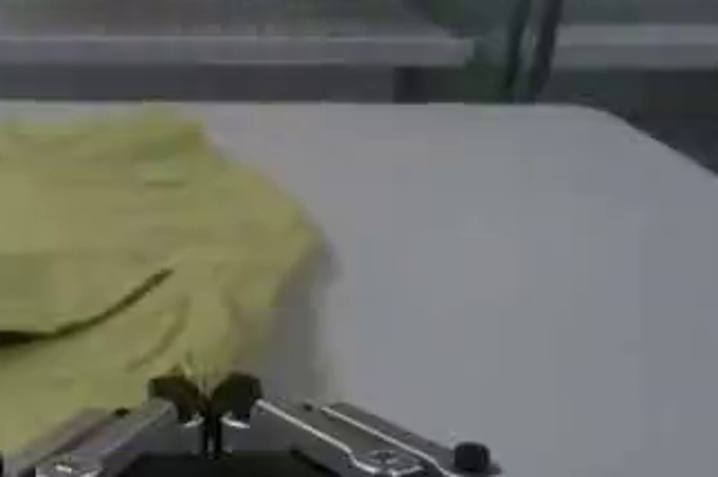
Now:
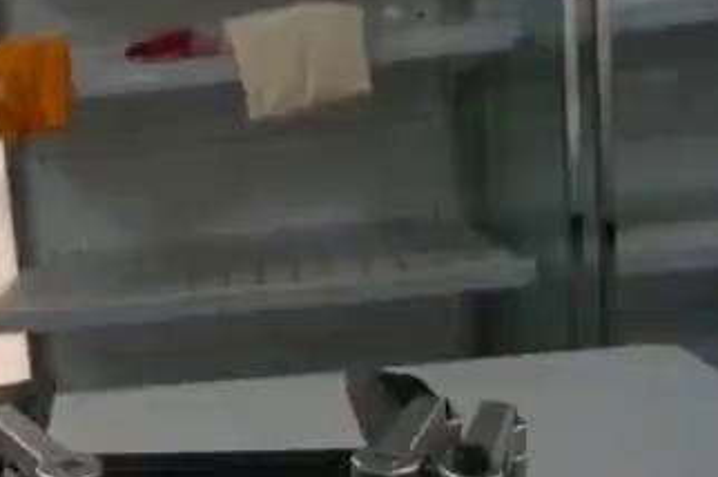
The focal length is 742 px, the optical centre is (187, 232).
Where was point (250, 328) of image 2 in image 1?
[171, 92]
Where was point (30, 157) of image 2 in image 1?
out of view
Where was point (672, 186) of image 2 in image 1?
out of view
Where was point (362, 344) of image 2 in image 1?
hidden
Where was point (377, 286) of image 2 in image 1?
[307, 51]
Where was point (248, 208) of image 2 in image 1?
out of view
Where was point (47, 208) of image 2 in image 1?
out of view
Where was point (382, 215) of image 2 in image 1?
out of view
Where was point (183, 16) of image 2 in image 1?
out of view
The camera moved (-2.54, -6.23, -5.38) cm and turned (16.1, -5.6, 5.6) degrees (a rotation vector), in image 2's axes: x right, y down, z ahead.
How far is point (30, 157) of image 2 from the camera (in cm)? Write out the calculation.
Match in image 1: out of view, so can't triangulate
Estimated depth ≈ 154.4 cm
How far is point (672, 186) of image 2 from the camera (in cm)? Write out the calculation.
Match in image 1: out of view, so can't triangulate
Estimated depth ≈ 142.3 cm
